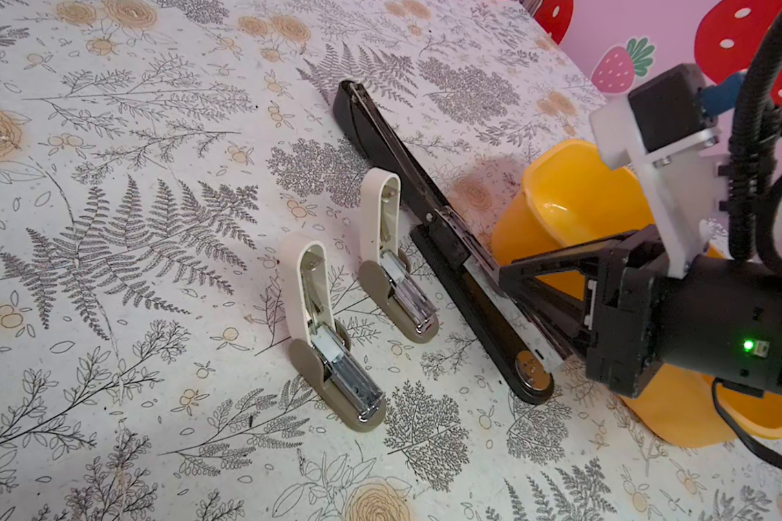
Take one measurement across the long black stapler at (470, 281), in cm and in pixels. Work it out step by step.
Actual size ≈ 28.0 cm
Opposite edges: (333, 104), (554, 388)
Size in the image = √((554 − 333)² + (388 − 104)²) = 360 px
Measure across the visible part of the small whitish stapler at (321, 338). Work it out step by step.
Actual size ≈ 10.7 cm
Opposite edges: (283, 243), (359, 430)
Size in the image = √((359 − 283)² + (430 − 243)²) = 202 px
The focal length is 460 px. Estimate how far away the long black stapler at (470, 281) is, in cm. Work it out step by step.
Depth = focal length × actual size ÷ size in the image = 460 × 28.0 ÷ 360 = 35.8 cm
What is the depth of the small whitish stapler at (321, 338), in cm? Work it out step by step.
Depth = focal length × actual size ÷ size in the image = 460 × 10.7 ÷ 202 = 24.4 cm
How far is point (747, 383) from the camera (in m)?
0.222
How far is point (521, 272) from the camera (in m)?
0.307
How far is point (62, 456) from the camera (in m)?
0.210
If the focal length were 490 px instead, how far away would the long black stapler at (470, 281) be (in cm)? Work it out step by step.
Depth = focal length × actual size ÷ size in the image = 490 × 28.0 ÷ 360 = 38.1 cm
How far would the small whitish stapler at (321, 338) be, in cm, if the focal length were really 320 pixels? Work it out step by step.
Depth = focal length × actual size ÷ size in the image = 320 × 10.7 ÷ 202 = 17.0 cm
